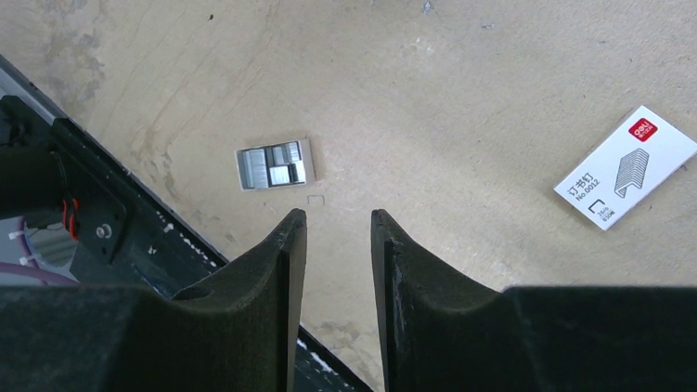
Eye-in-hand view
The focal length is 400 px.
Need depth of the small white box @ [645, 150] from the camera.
From the viewpoint of this photo, the small white box @ [645, 150] is 18.3 cm away.

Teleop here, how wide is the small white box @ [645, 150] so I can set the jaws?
The small white box @ [645, 150] is roughly 3.0 cm across.

